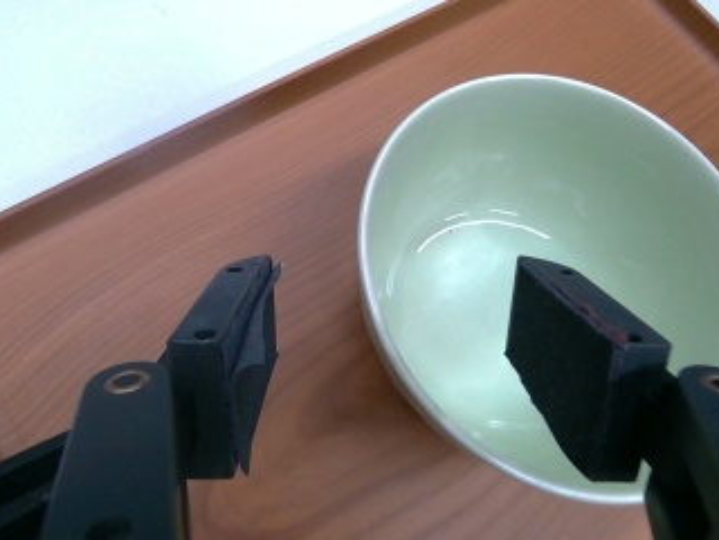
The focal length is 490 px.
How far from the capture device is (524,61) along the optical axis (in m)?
0.244

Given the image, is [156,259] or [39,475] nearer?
[39,475]

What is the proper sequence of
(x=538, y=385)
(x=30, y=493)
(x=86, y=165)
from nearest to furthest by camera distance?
(x=30, y=493), (x=538, y=385), (x=86, y=165)

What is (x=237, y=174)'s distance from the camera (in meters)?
0.194

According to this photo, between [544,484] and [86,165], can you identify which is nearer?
[544,484]

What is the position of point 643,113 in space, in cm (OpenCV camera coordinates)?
(8.9, -4.9, 15.4)

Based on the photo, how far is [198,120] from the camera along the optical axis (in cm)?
18.6

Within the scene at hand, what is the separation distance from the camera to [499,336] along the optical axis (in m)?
0.187

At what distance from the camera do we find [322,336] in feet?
0.586

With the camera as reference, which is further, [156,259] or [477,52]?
[477,52]

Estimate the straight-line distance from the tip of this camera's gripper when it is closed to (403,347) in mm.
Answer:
69

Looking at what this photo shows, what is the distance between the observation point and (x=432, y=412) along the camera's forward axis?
0.368 ft

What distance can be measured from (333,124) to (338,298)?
78 mm

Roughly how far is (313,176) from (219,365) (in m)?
0.139

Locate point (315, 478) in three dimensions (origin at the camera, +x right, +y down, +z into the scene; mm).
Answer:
(-15, 69, 162)

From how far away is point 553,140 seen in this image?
17.0cm

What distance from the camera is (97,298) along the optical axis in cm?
16.7

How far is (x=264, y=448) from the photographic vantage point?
0.531 ft

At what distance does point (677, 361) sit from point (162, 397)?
0.522ft

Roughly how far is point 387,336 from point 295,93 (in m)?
0.133

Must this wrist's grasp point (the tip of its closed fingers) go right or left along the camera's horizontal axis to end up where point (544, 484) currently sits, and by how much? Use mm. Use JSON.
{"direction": "right", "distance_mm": 36}

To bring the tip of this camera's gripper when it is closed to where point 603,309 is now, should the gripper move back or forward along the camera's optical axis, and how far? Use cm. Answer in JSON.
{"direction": "back", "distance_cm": 3.2}

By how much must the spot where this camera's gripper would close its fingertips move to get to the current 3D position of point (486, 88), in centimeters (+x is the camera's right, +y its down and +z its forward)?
(3.2, -6.3, 3.7)

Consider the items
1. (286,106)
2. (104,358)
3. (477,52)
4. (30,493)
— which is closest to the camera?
(30,493)

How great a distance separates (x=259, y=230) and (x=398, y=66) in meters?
0.106

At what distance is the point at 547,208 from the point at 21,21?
0.749 ft

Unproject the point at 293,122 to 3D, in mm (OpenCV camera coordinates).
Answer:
(-28, -63, 207)
